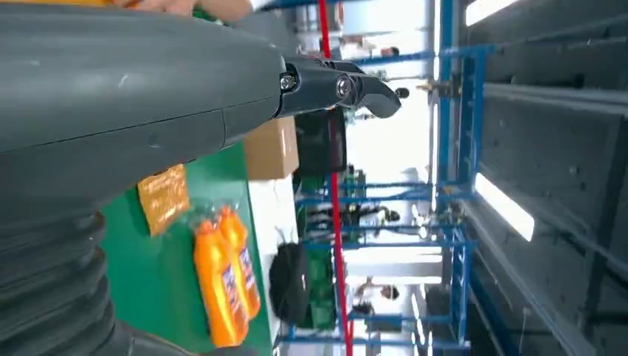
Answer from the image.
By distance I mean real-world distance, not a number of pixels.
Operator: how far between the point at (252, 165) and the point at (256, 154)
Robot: 0.031 meters
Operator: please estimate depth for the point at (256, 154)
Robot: 0.855 meters
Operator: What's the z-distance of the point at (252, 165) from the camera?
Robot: 0.860 meters
